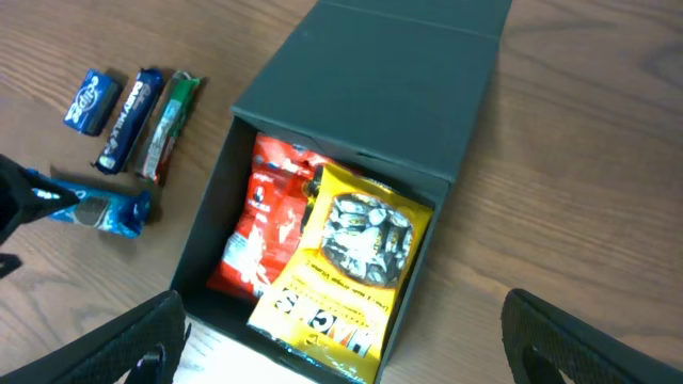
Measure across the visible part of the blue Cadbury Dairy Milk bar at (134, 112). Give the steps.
Physical size: about 13.7 cm
Edges: (106, 173), (156, 69)
Size in the image = sqrt((156 - 106)^2 + (173 - 69)^2) = 115 px
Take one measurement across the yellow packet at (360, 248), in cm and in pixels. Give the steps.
Physical size: about 15.9 cm
Edges: (308, 357), (390, 189)
Size in the image = sqrt((390 - 308)^2 + (357 - 189)^2) = 187 px
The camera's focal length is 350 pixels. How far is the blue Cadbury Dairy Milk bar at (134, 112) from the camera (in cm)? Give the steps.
Depth = focal length * physical size / size in the image = 350 * 13.7 / 115 = 41.7 cm
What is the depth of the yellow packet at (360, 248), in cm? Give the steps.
Depth = focal length * physical size / size in the image = 350 * 15.9 / 187 = 29.8 cm
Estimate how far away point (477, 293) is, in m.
0.319
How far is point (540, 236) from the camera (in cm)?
31.4
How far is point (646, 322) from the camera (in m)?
0.288
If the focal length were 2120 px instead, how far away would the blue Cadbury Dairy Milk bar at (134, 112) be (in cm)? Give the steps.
Depth = focal length * physical size / size in the image = 2120 * 13.7 / 115 = 252.6 cm
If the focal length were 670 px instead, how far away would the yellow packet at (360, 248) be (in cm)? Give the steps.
Depth = focal length * physical size / size in the image = 670 * 15.9 / 187 = 57.0 cm
